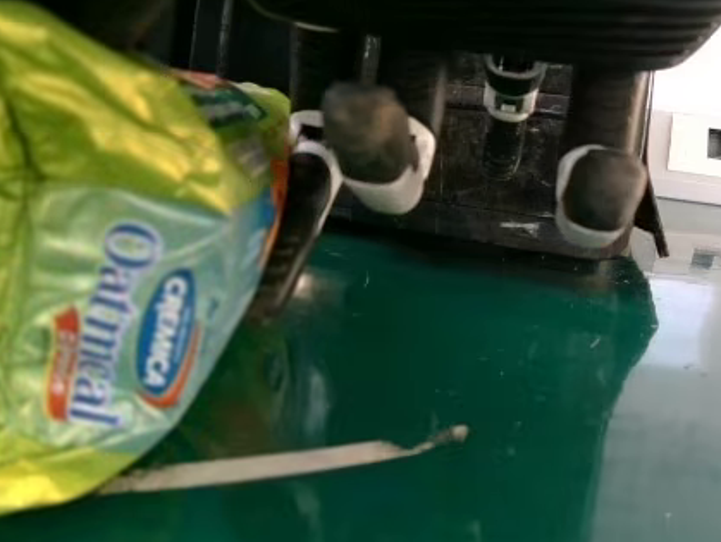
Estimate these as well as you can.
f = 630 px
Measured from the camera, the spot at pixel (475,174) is 8.3 in away.
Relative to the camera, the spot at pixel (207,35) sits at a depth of 23.8 in.
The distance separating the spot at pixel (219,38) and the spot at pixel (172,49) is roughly 2.0 in.
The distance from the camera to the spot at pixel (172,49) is 23.3 in.
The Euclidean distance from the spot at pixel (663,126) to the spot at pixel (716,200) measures 4.2 in.
